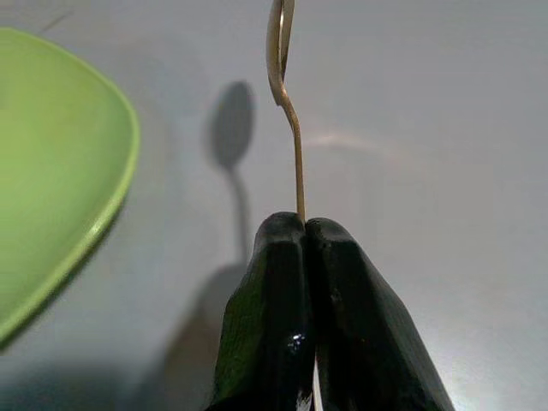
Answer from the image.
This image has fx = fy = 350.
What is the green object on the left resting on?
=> The green object is resting on a pale grey surface.
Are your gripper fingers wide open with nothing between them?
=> No, they are closed on a thin metal handle.
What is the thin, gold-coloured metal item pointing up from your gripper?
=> A spoon
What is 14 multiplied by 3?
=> 42
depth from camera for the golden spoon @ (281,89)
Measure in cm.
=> 12.6
